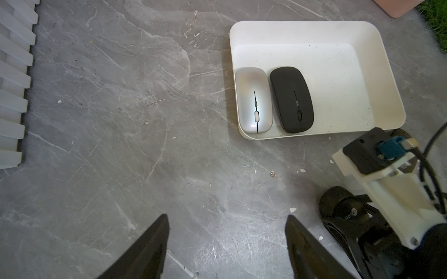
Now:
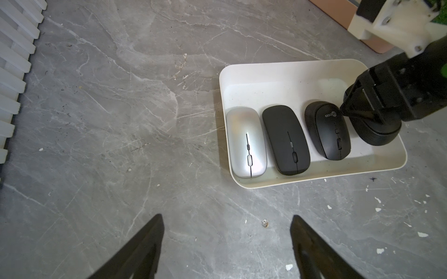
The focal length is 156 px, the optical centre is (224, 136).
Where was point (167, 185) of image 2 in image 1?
[182, 138]
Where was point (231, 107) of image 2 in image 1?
[240, 67]
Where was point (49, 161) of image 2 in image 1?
[69, 113]
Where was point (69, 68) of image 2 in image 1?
[77, 22]
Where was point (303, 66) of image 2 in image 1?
[313, 27]
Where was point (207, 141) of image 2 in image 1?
[219, 99]
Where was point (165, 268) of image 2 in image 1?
[183, 208]
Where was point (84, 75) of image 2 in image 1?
[94, 29]
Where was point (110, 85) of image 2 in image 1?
[121, 40]
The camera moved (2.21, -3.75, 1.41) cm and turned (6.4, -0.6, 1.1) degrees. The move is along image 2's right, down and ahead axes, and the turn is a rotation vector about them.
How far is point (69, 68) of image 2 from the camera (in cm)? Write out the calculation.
Match in image 1: (77, 22)
Lens distortion: small, but non-square pixels can throw off triangulation
Estimated depth: about 28.4 cm
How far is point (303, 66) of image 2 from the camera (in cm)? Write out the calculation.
Match in image 1: (313, 27)
Lens distortion: small, but non-square pixels can throw off triangulation
Estimated depth: about 28.1 cm
